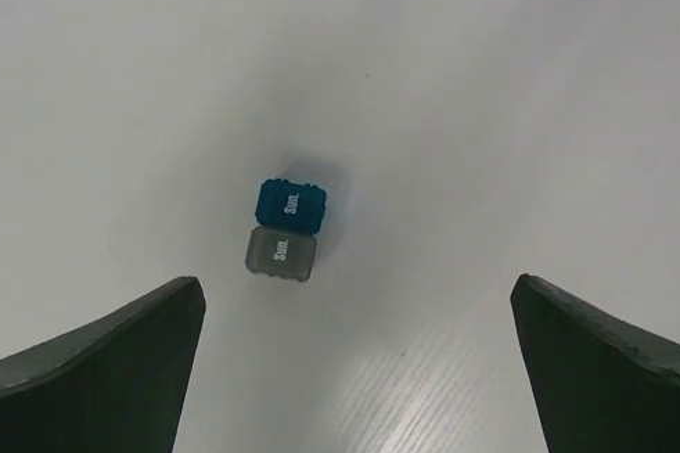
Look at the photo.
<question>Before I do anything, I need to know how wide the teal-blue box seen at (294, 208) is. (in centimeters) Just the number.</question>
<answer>4.0</answer>
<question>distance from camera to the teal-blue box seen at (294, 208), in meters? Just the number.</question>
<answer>0.321</answer>
